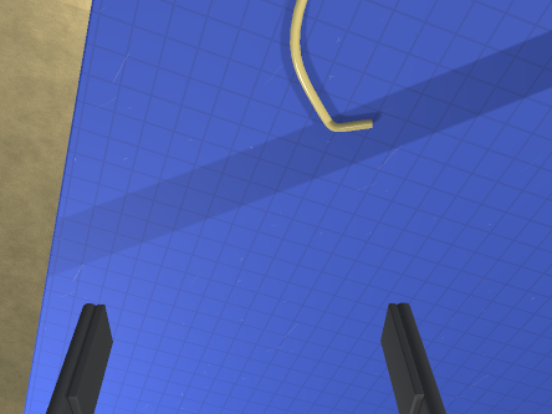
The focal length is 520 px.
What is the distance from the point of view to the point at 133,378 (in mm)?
593

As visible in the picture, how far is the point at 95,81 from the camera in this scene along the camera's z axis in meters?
0.39

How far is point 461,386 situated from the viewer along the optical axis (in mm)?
590

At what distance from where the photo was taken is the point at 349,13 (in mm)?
355

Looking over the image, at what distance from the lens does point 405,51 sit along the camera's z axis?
0.37 meters

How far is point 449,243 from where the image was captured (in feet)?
1.55

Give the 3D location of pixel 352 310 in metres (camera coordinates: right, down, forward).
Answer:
(0.075, 0.102, 0.524)

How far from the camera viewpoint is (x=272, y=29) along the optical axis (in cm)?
36.2

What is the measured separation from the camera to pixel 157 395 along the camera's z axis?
61.1cm

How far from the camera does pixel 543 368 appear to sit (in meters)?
0.57

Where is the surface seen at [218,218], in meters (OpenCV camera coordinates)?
(-0.051, 0.010, 0.460)

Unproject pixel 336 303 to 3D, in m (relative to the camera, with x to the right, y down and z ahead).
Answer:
(0.059, 0.095, 0.519)

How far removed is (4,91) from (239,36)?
1224 mm
